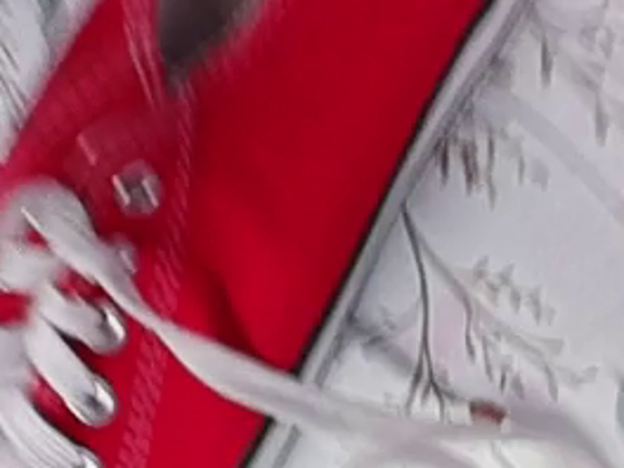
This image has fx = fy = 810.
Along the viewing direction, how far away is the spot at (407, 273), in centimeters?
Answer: 17.9cm
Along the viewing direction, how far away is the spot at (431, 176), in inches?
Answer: 7.0in
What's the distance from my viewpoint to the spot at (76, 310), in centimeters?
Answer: 15.1cm
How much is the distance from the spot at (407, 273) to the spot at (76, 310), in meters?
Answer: 0.073m
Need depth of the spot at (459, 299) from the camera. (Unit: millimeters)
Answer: 176mm
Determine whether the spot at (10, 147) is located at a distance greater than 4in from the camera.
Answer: yes
